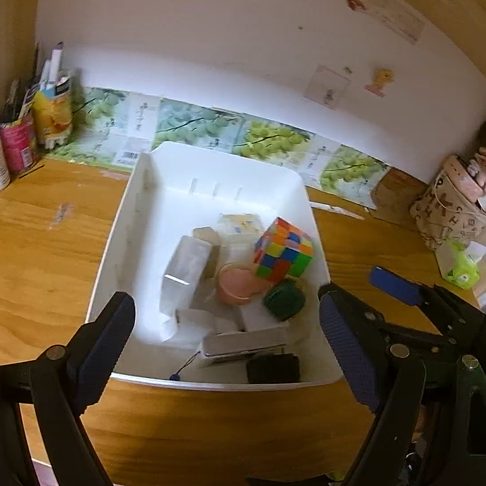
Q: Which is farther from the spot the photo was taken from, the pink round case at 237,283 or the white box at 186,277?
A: The pink round case.
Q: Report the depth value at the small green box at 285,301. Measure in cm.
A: Approx. 28.8 cm.
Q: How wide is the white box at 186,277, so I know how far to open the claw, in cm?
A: Approx. 3.3 cm.
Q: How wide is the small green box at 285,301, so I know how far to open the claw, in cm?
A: Approx. 4.5 cm.
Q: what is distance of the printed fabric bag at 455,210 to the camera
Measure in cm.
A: Approx. 48.7 cm.
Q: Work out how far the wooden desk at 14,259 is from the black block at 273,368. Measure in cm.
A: Approx. 35.0 cm.
